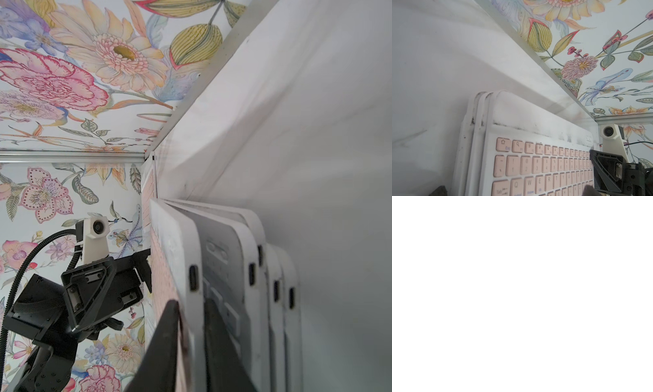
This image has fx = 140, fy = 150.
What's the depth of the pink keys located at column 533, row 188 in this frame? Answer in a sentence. The range from the camera to the pink keys located at column 533, row 188 is 122 mm.
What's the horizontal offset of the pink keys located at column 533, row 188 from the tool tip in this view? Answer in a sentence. The left-right offset of the pink keys located at column 533, row 188 with respect to the end effector is 16 mm right.
